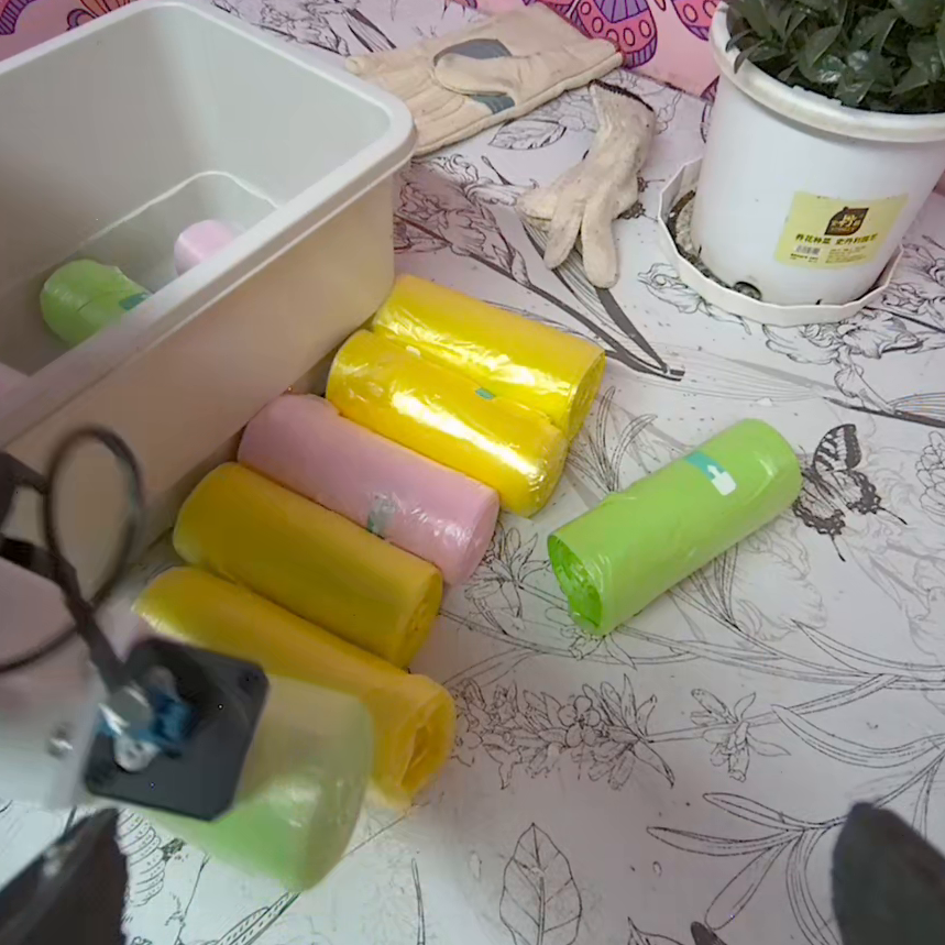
<question>I'd like the real length of the green roll located at (709,500), please. A rough figure will do.</question>
<answer>13 cm</answer>
<question>Of the green roll located at (709,500) and the cream cloth glove located at (577,207), which lies nearer to the camera?</question>
<answer>the green roll</answer>
